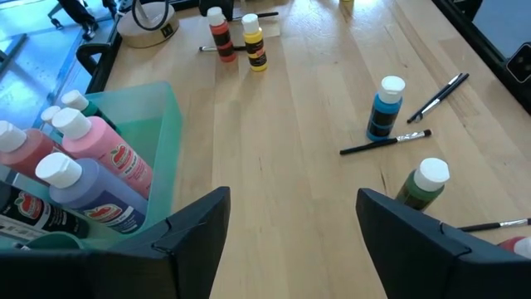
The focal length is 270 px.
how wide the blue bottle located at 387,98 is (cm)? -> Just about 3.1 centimetres.
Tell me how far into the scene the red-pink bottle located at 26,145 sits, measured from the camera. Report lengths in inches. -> 11.5 inches from the camera.
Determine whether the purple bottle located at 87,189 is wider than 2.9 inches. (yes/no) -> No.
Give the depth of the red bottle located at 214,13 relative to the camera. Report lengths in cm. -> Close to 47.1 centimetres.
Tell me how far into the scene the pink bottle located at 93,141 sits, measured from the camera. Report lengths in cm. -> 28.6 centimetres, roughly.
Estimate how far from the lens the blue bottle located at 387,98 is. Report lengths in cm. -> That's 32.7 centimetres.
